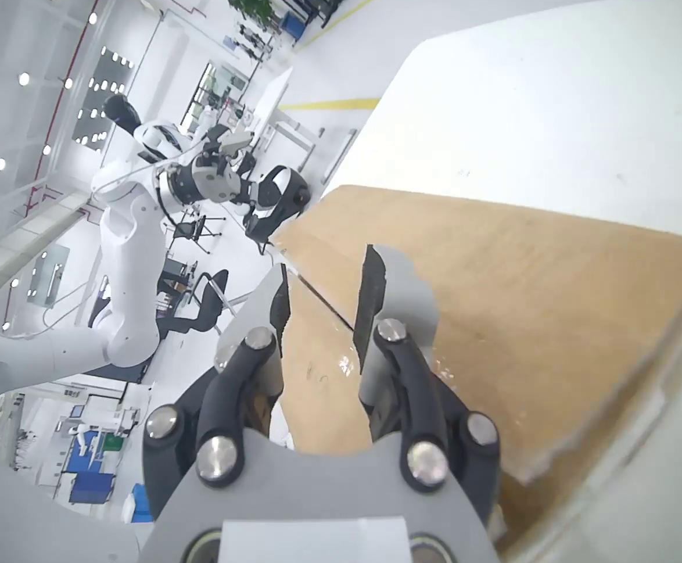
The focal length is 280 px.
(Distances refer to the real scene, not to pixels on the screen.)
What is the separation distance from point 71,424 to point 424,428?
689.5 cm

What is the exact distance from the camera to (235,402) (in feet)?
0.22

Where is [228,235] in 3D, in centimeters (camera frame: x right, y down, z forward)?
(-177.9, -69.8, 417.8)

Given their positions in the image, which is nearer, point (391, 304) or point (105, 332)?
point (391, 304)

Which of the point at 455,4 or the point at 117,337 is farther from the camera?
the point at 455,4

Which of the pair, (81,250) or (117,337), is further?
(81,250)

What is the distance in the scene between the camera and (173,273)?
5053 mm

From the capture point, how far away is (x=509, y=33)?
41.5 centimetres

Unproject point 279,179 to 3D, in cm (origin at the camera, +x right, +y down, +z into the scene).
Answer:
(-52.1, -82.8, 221.1)

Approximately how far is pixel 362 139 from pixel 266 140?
14.131 feet

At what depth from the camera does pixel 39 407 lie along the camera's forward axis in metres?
4.35

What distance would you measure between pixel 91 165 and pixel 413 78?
25.305 ft

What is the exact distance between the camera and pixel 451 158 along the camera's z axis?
0.44m

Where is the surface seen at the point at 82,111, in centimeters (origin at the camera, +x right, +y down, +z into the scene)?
(-538.9, -353.4, 504.3)

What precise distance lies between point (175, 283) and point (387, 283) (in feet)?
19.35

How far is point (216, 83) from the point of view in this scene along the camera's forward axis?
19.049ft

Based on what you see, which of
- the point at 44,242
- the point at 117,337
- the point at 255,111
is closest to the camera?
the point at 117,337

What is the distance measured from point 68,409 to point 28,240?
10.446 ft

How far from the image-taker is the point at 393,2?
2.41 meters

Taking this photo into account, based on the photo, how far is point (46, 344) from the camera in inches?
17.16

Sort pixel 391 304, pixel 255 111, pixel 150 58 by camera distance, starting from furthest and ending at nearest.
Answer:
pixel 150 58, pixel 255 111, pixel 391 304

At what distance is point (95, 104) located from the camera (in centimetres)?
511.6

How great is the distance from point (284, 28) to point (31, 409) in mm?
8477
